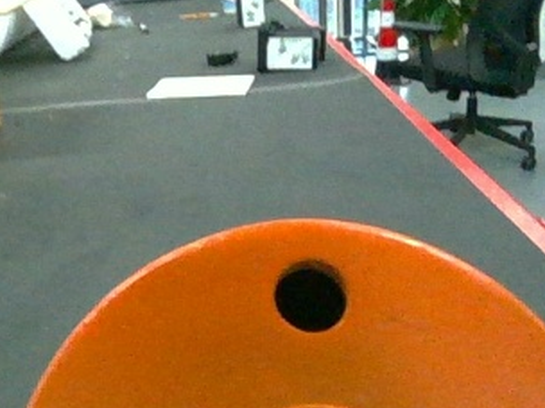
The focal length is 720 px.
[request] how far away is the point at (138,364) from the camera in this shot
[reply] Somewhere near 2.9 in.
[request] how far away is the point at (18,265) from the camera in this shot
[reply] Somewhere near 32.2 in.
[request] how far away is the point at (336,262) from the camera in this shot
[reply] Somewhere near 3.1 in.
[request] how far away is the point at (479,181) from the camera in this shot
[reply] Somewhere near 39.2 in.
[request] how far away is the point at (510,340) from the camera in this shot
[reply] Somewhere near 3.0 in.
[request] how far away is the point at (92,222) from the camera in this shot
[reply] Somewhere near 36.5 in.
